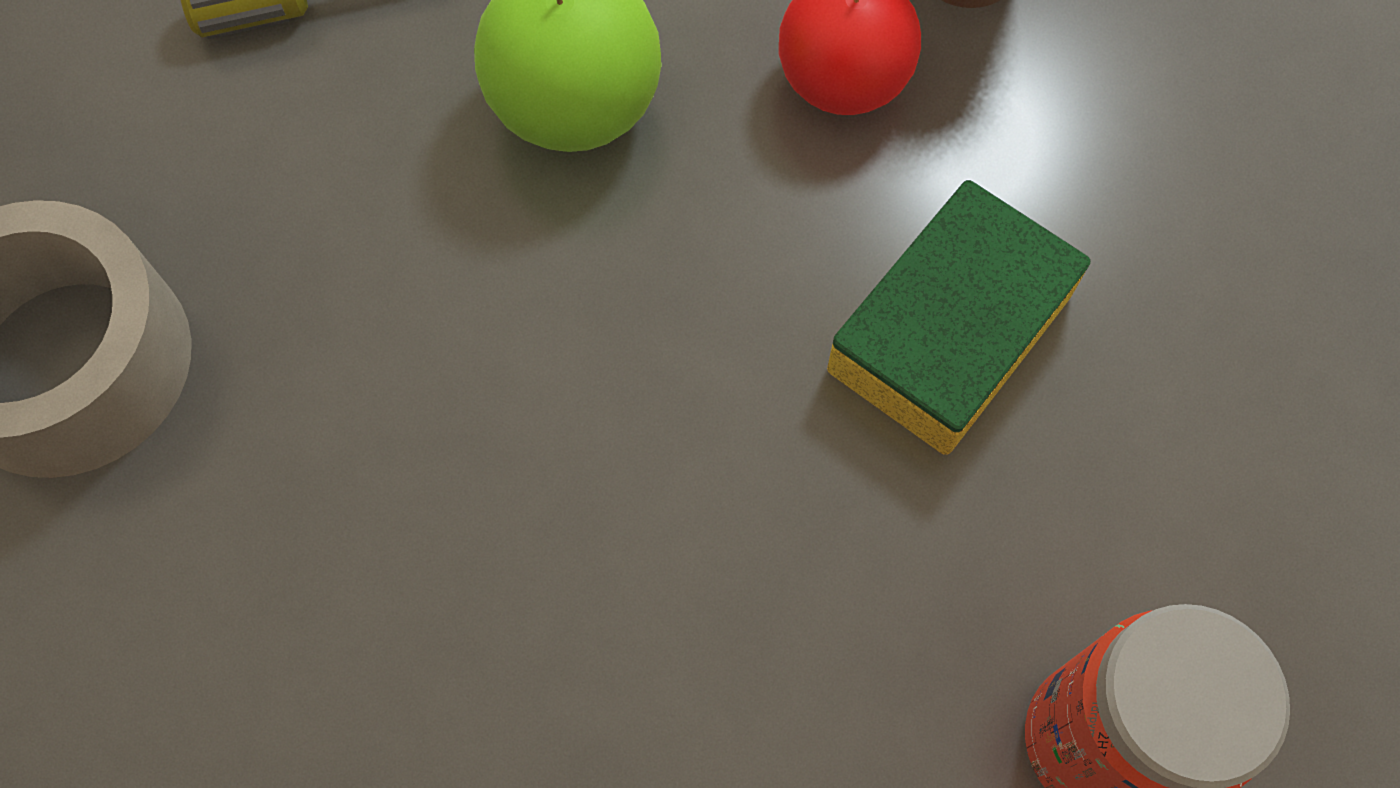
What depth would a depth sensor at the camera report for the sponge at (956, 315)? A rough figure will do. -> about 55 centimetres
Which object lies further away from the lens, point (1279, 674) or point (120, 433)? -> point (120, 433)
How far are the jar at (1161, 706) and the sponge at (956, 315) from each other? A rough figure will do. -> about 19 centimetres
Tell me which of the jar at (1161, 706) and point (803, 452) sits nearer to the lens. -> the jar at (1161, 706)
Please report the distance between the lens and point (1134, 702). A rough figure will do. -> about 42 centimetres
